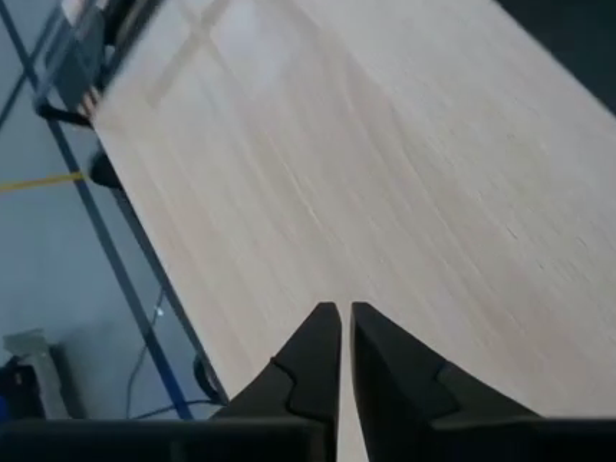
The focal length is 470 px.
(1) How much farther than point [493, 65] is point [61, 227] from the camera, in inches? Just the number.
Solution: 75.8
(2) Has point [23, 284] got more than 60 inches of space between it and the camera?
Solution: Yes
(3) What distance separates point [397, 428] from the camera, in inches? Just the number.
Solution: 2.8
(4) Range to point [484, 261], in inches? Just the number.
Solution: 6.3
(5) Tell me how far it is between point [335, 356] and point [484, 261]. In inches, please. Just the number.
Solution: 4.0
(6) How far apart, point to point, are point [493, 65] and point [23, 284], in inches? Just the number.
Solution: 102.5
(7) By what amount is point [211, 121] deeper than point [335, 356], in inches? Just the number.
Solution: 6.2
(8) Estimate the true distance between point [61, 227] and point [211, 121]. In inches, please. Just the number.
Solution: 84.3
